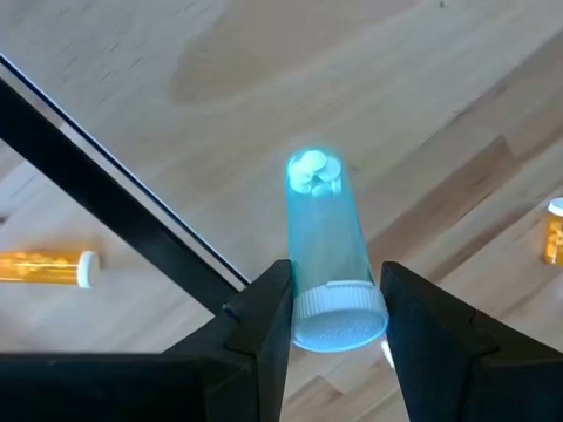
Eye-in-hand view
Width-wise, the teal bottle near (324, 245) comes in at two centimetres.
